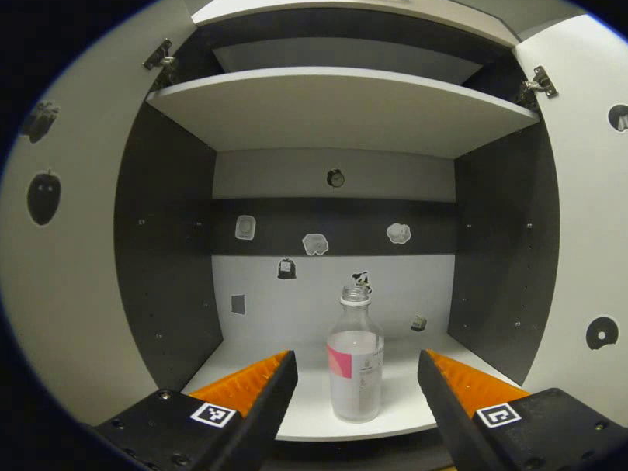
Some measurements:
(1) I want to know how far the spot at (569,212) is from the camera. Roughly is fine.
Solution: Roughly 7 inches.
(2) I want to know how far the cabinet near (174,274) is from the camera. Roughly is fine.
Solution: Roughly 12 inches.
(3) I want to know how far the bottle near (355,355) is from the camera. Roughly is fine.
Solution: Roughly 8 inches.
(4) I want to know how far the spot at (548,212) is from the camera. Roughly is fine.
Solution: Roughly 8 inches.
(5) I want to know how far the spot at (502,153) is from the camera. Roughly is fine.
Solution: Roughly 11 inches.
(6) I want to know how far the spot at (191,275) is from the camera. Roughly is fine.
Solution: Roughly 14 inches.
